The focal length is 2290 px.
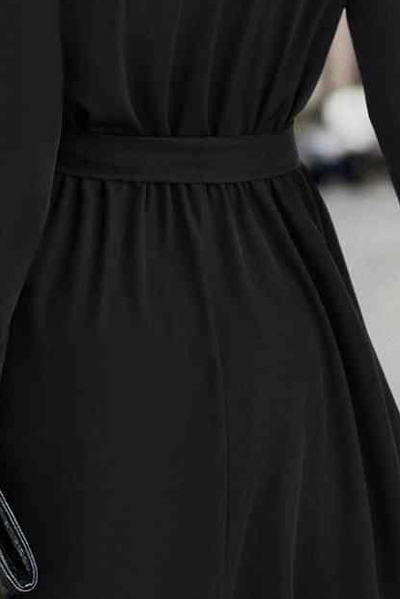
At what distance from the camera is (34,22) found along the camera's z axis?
2391 mm

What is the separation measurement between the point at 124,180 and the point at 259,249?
167 mm

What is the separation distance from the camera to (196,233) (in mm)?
2479

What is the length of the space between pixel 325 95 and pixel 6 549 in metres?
42.4

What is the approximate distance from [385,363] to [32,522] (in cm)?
978

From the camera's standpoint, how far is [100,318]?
2442mm

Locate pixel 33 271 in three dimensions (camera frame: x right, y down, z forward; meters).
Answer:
(-0.18, -0.03, 2.48)

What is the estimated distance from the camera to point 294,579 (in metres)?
2.52

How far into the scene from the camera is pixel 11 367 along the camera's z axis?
97.0 inches

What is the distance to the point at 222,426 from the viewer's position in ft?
8.06

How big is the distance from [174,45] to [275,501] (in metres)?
0.51

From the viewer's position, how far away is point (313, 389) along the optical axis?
2.53m

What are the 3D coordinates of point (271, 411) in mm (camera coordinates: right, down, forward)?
(79, 122, 2496)

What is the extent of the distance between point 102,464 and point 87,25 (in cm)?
47

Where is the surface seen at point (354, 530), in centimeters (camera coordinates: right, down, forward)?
(17, 26, 254)

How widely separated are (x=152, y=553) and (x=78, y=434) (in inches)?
5.9

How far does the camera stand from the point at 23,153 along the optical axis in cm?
241

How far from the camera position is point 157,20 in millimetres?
2437
